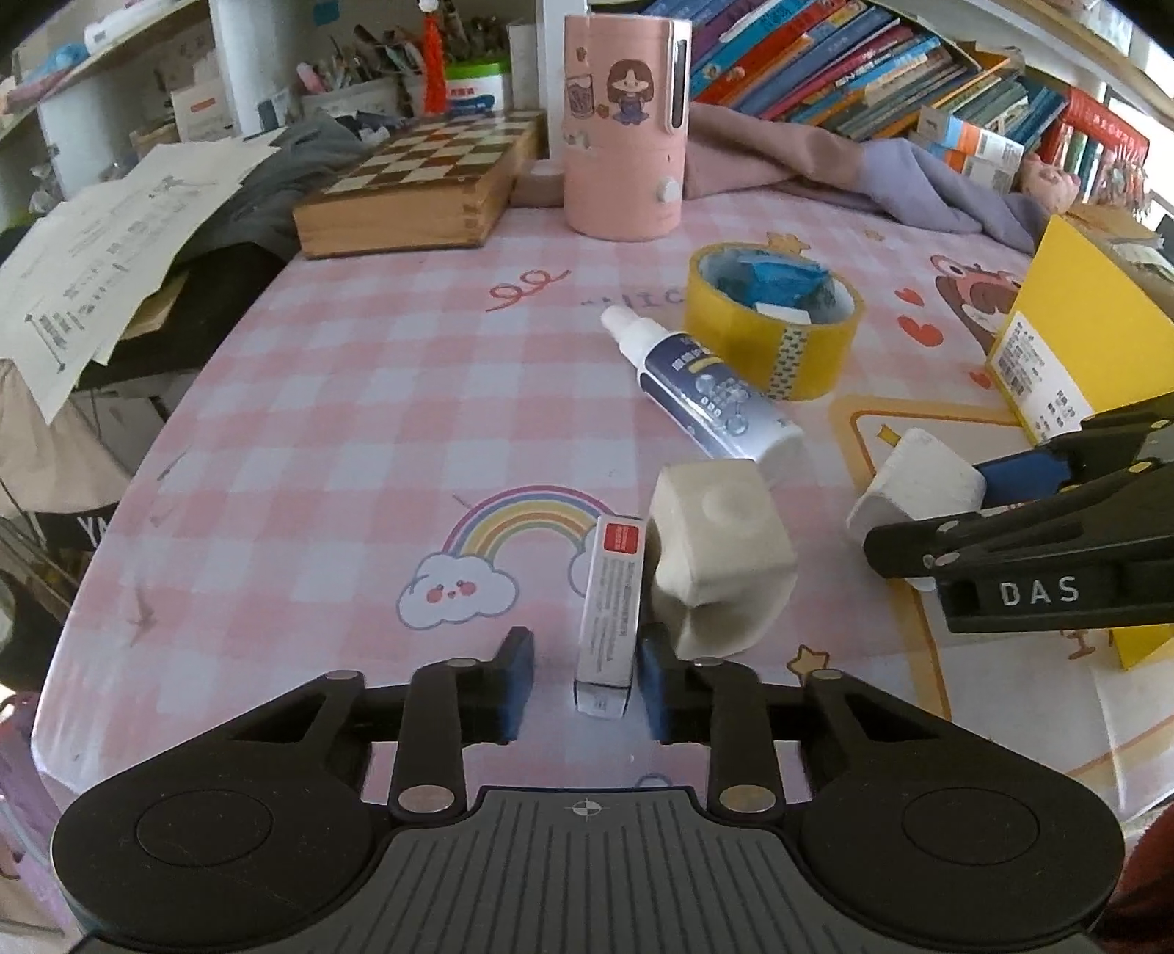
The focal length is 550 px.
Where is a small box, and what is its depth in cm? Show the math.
Location: (610, 601)
Edge pixels: (599, 717), (622, 516)
Apparent size = sqrt((622 - 599)^2 + (717 - 516)^2) = 202 px
Real size: about 5.5 cm
Depth = focal length * real size / apparent size = 550 * 5.5 / 202 = 15.0 cm
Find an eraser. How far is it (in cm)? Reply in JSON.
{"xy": [715, 557], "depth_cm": 13.7}
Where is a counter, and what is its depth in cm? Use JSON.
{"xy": [330, 439], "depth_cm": 23.4}
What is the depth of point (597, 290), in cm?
30.9
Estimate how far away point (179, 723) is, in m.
0.15
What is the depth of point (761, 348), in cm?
23.4
